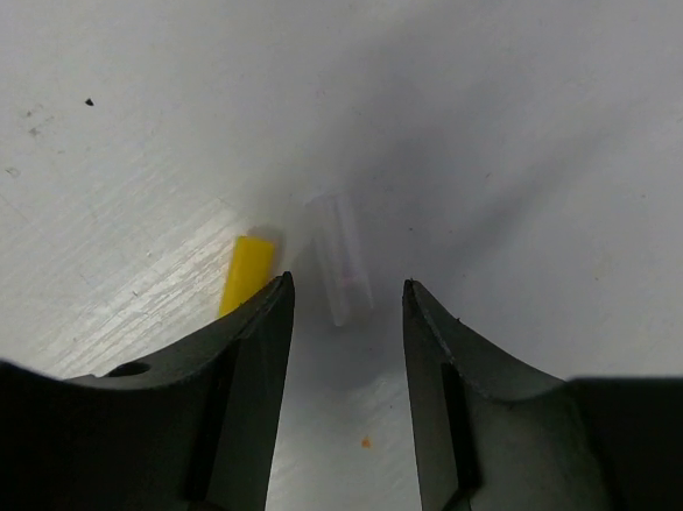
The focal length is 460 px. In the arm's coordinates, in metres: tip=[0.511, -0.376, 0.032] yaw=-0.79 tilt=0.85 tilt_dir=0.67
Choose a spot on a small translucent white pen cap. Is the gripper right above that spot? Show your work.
Small translucent white pen cap: pixel (330, 211)
Spot straight below the gripper: (346, 285)
Gap right in the picture ≈ -0.006 m
Gap up in the picture ≈ 0.025 m
Picture right, in the arm's axes = (cos(yaw), sin(yaw)) = (cos(-0.79), sin(-0.79)) = (0.704, -0.710)
Picture up, in the arm's axes = (-sin(yaw), cos(yaw)) = (0.710, 0.704)
Move = gap right * picture right + gap up * picture up = -0.006 * (0.704, -0.710) + 0.025 * (0.710, 0.704) = (0.014, 0.022) m
Goal = tip + move = (0.511, -0.376) + (0.014, 0.022) = (0.525, -0.354) m
Length of the move = sqrt(0.014^2 + 0.022^2) = 0.026 m
Lined up (within 0.02 m)? 0.026 >= 0.02, so no
